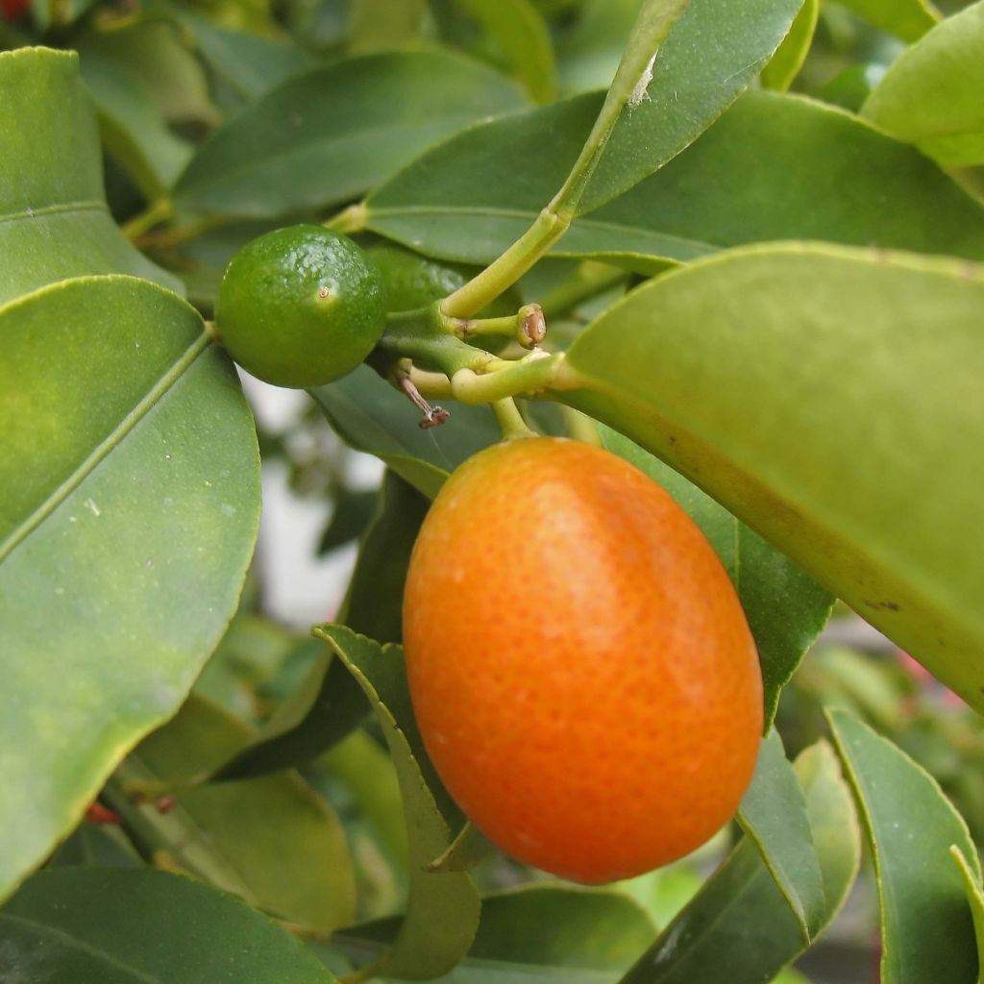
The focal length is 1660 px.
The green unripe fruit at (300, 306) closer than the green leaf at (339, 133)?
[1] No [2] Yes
2
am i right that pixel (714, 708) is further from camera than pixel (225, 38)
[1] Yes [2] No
2
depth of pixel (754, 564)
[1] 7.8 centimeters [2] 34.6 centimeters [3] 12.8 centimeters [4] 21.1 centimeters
3
